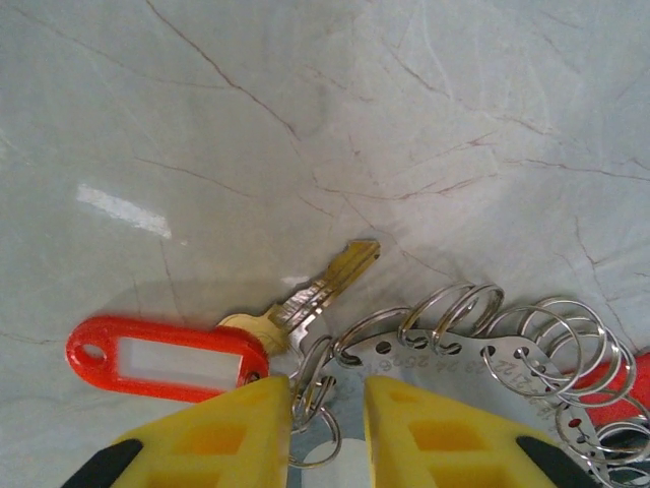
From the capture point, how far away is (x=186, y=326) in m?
0.10

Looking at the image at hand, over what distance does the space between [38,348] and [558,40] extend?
134mm

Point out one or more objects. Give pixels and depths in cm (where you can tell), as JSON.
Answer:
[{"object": "small split ring", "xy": [308, 399]}, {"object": "table", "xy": [304, 92], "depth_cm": 7.7}, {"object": "keys", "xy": [317, 283], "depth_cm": 9.6}, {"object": "keyring", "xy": [488, 351]}, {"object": "red tag", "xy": [163, 358], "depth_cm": 10.1}]

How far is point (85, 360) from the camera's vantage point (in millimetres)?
97

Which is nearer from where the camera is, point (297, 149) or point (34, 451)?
point (297, 149)

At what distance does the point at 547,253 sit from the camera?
100 millimetres

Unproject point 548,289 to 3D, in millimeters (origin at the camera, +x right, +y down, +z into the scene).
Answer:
(61, 12, 105)

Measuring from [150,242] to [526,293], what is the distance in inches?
3.71

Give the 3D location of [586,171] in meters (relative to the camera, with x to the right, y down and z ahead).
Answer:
(0.061, -0.017, 0.091)

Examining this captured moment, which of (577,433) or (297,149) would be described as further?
(577,433)

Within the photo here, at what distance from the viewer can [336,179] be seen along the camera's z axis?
0.280ft

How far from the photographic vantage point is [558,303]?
0.11 metres

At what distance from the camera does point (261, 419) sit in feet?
0.23

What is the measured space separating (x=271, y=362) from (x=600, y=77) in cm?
9.9

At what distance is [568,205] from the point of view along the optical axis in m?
0.09

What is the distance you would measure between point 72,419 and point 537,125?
0.14m

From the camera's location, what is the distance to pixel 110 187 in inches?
3.18

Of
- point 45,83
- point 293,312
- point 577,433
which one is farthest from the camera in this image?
point 577,433
